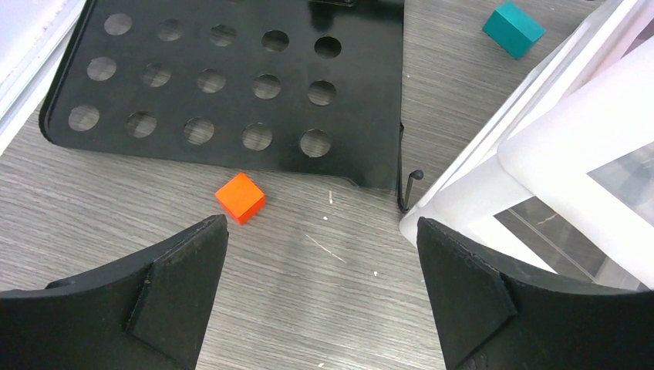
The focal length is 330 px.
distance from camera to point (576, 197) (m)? I'd say 0.120 metres.
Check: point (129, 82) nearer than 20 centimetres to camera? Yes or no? no
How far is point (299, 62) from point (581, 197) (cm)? I'd say 23.8 centimetres.
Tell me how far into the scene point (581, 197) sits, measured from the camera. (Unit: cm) Somewhere near 11.9 centimetres.
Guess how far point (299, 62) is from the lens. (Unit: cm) That's 29.3 centimetres.
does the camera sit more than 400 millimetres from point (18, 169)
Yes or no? no
